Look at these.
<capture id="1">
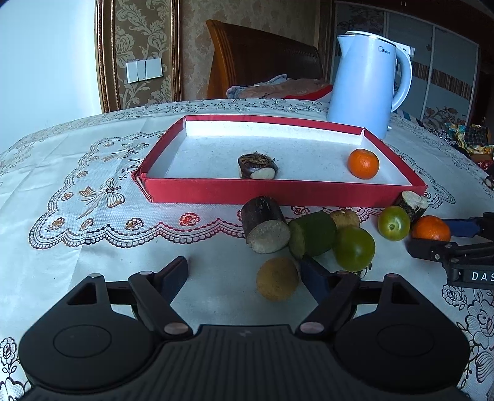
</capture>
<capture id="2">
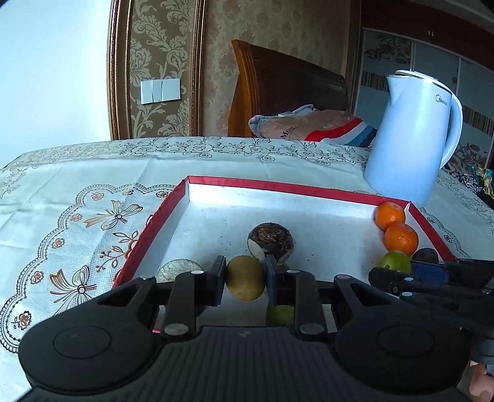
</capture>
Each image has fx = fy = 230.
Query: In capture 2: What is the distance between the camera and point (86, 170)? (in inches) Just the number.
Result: 13.8
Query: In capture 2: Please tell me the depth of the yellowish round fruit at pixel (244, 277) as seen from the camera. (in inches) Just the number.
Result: 5.1
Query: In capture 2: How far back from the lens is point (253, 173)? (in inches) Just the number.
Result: 14.9
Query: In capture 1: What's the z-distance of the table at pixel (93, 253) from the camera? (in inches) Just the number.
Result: 6.4
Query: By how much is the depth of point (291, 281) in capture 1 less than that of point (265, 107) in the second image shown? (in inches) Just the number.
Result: 39.9
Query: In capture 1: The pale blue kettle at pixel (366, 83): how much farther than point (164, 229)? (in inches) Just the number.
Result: 7.3
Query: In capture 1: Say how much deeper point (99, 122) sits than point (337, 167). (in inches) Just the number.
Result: 7.1
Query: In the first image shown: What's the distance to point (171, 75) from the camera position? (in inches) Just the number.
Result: 35.8
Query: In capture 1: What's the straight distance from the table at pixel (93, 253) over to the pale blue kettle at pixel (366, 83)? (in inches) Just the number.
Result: 20.6
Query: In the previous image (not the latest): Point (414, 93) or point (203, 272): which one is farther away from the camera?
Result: point (414, 93)
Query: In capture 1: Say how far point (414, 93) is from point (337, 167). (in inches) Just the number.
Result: 140.4
